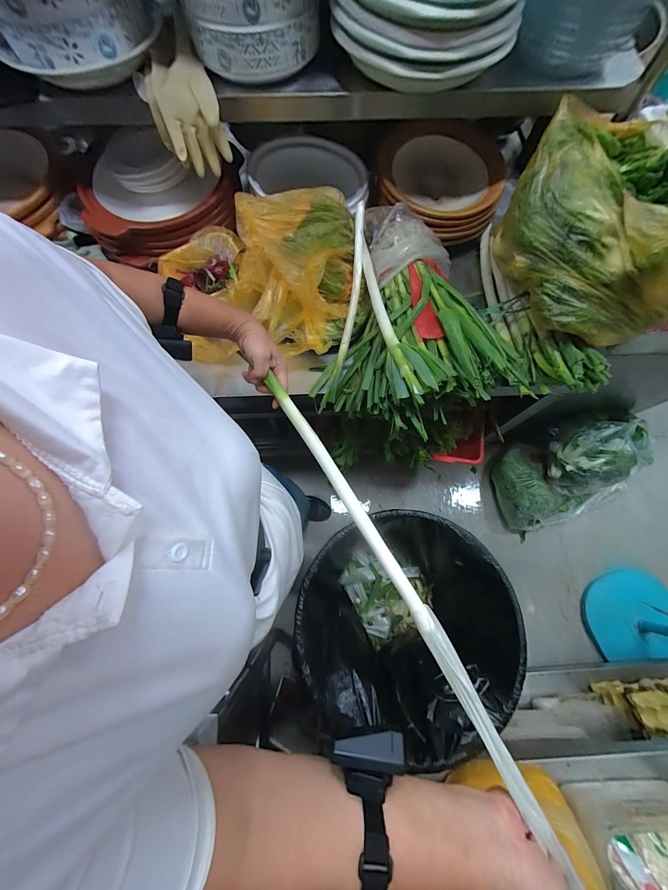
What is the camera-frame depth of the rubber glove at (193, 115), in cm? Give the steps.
Opposite edges: (177, 55), (218, 177)
Real size parallel to the image plane ≈ 27.5 cm
Apparent size = √((218 − 177)² + (177 − 55)²) = 129 px
Focal length ≈ 300 px
Distance from the camera = focal length × real size ÷ apparent size = 300 × 27.5 ÷ 129 = 64.0 cm
